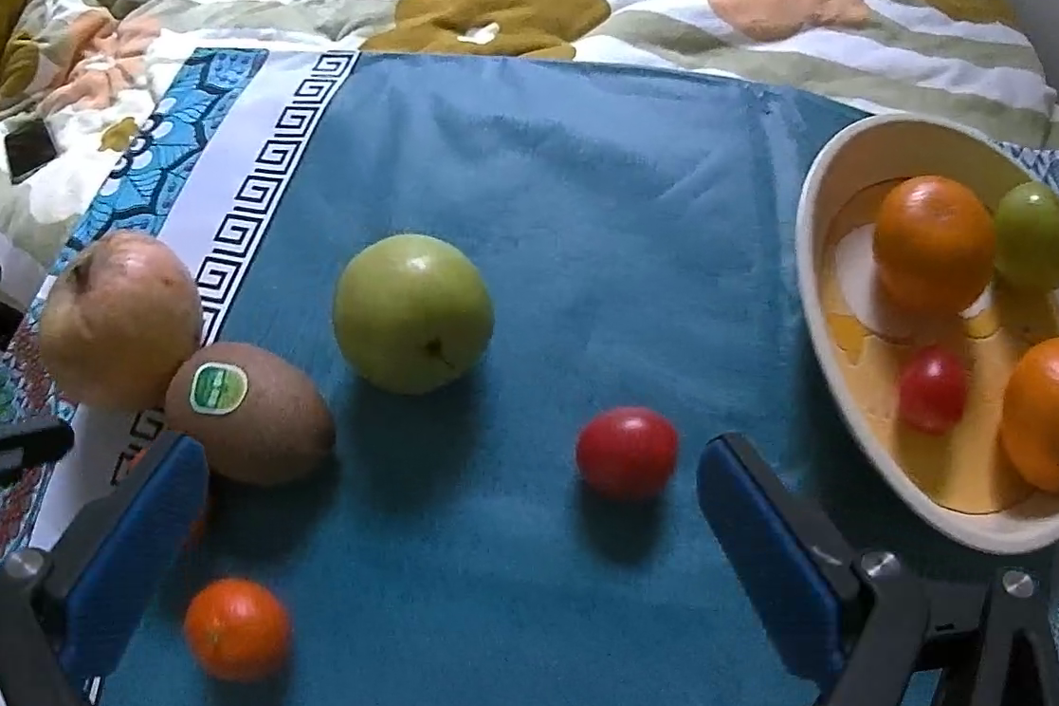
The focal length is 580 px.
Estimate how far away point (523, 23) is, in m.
0.613
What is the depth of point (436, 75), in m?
0.306
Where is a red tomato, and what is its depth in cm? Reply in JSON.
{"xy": [625, 452], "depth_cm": 16.8}
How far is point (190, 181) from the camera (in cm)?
29.0
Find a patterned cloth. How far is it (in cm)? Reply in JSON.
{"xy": [542, 195], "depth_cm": 25.2}
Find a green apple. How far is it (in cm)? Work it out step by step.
Pixel: (410, 312)
Opposite edges: (379, 240), (442, 387)
Size in the image = sqrt((442 - 379)^2 + (387 - 240)^2) = 160 px
Physical size ≈ 5.3 cm
Distance = focal length * physical size / size in the image = 580 * 5.3 / 160 = 19.2 cm
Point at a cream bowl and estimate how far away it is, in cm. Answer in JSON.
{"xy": [818, 232], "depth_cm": 19.9}
